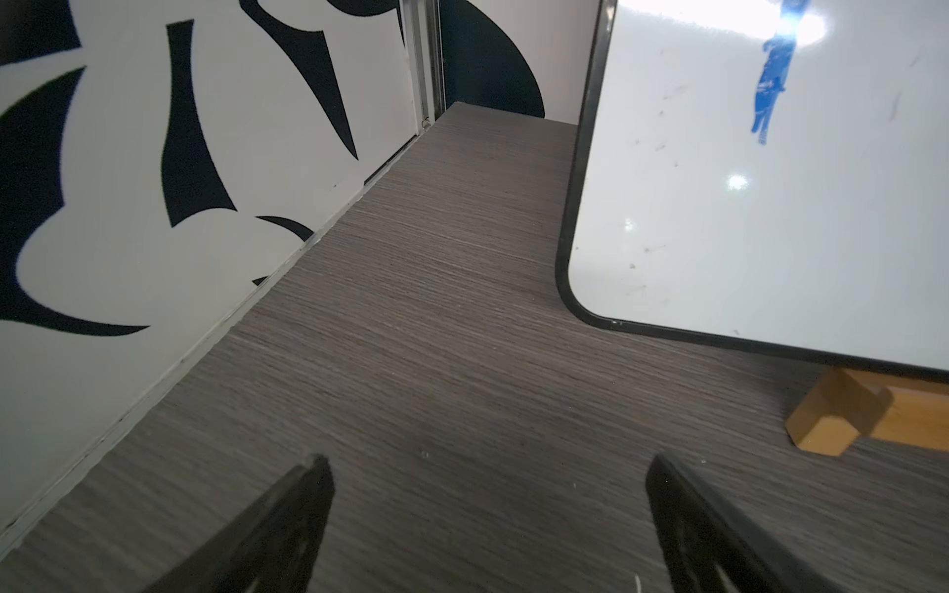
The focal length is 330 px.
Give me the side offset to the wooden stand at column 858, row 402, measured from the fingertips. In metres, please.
Right by 0.155 metres.
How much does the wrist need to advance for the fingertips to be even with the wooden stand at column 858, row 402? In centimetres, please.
Roughly 3.8 centimetres.
